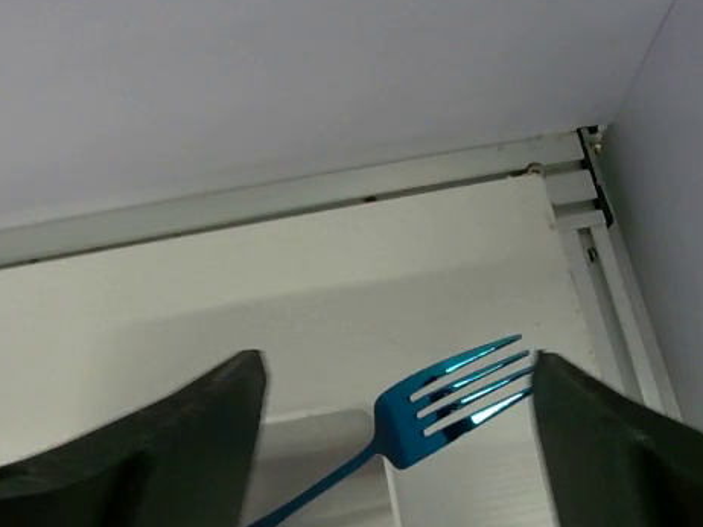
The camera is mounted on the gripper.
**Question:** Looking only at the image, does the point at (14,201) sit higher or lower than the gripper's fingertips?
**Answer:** Higher

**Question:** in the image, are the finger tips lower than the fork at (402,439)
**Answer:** No

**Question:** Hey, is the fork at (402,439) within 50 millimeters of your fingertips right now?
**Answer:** Yes

